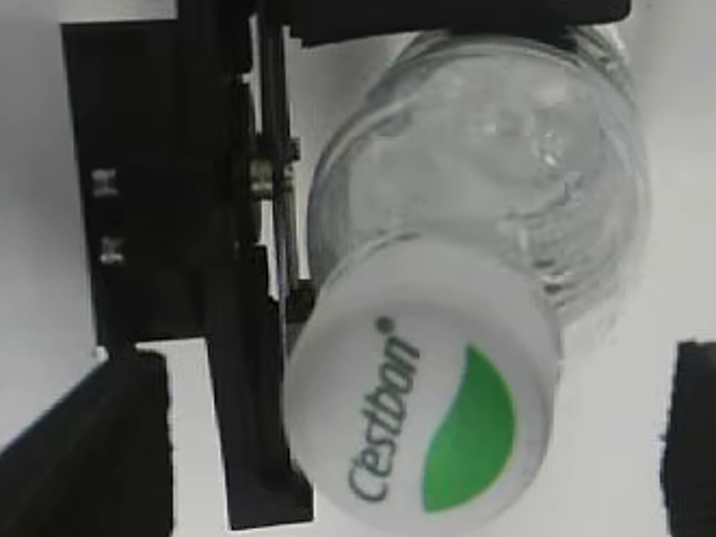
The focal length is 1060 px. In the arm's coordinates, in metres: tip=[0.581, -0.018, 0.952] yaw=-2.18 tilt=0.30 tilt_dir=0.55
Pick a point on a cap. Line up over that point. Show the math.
Cap: at (420, 410)
Where the gripper would land: (429, 409)
Offset right in the image ≈ -0.002 m
Offset up in the image ≈ 0.000 m
Image right, in the arm's axes = (cos(yaw), sin(yaw)) = (cos(-2.18), sin(-2.18)) = (-0.572, -0.820)
Image up, in the arm's axes = (-sin(yaw), cos(yaw)) = (0.820, -0.572)
Move = offset right × image right + offset up × image up = -0.002 × (-0.572, -0.820) + 0.000 × (0.820, -0.572) = (0.001, 0.002) m
Goal = tip + move = (0.581, -0.018) + (0.001, 0.002) = (0.582, -0.016) m
Distance to move = √(0.001² + 0.002²) = 0.002 m
Lined up to begin with (within 0.02 m)? 0.002 < 0.02, so yes
